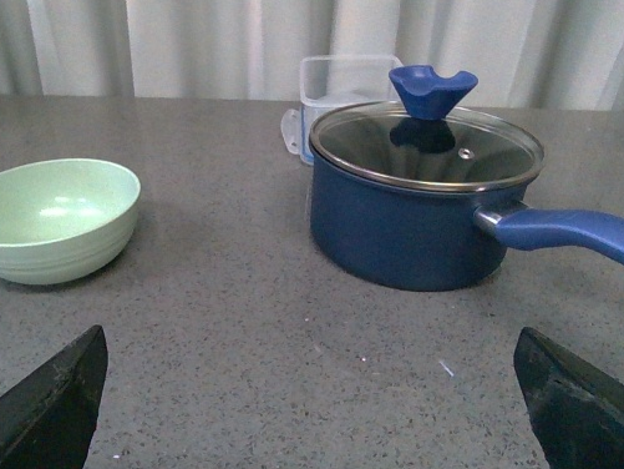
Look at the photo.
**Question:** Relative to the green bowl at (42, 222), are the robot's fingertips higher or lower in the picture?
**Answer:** lower

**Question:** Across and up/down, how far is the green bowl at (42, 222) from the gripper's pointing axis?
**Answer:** left by 195 millimeters and down by 137 millimeters

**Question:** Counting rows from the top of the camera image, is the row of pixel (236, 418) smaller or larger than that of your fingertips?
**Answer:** larger

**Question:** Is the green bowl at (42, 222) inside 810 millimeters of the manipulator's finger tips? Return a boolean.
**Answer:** true

